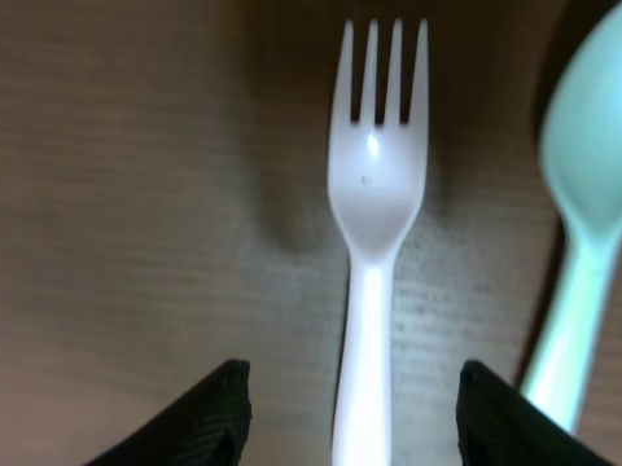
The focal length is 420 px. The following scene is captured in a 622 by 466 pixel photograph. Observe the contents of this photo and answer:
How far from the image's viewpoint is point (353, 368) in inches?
5.39

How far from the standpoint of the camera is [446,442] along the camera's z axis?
5.95 inches

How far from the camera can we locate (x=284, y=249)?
0.406ft

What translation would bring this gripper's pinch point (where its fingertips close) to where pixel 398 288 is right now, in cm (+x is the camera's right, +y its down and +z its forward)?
(1.9, -1.7, 3.0)

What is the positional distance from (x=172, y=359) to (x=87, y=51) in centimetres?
9.6

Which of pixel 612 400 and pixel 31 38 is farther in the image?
pixel 612 400

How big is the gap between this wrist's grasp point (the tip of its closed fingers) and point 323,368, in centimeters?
4.8

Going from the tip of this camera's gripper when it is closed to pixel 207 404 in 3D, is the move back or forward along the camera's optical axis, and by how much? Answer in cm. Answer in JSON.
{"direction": "back", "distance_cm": 1.9}

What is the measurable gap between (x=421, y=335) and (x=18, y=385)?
0.143m

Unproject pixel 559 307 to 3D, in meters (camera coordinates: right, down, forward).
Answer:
(0.075, 0.022, 0.120)

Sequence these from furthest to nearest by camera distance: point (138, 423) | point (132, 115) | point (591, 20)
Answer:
point (138, 423), point (132, 115), point (591, 20)

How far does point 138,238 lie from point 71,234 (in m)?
0.020

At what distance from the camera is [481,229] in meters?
0.115

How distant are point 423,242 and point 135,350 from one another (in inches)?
4.00

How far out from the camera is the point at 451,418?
146 mm

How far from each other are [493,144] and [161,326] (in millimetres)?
115

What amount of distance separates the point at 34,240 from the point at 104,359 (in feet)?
0.152

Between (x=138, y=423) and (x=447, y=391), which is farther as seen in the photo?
(x=138, y=423)

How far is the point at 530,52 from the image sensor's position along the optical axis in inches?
3.73

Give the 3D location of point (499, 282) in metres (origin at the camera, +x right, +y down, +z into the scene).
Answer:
(0.056, 0.015, 0.121)

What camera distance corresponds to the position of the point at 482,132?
0.340 ft

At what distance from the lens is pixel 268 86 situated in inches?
4.13

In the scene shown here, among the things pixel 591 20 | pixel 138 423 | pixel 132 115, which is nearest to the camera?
pixel 591 20

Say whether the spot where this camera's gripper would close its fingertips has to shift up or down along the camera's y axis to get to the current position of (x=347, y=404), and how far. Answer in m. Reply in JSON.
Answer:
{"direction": "down", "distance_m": 0.025}

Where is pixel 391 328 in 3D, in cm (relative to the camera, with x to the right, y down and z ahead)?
(2.5, 3.0, 13.0)

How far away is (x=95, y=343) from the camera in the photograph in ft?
0.480

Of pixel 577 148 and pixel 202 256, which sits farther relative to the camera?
pixel 202 256
